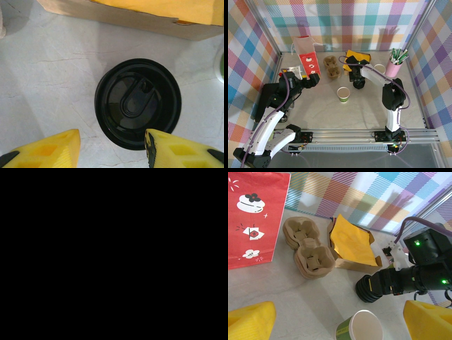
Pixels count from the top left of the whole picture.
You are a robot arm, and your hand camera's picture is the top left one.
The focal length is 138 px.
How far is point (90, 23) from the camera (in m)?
0.176
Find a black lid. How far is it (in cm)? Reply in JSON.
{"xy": [138, 103], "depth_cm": 16.5}
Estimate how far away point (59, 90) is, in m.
0.185
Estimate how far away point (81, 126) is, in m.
0.193
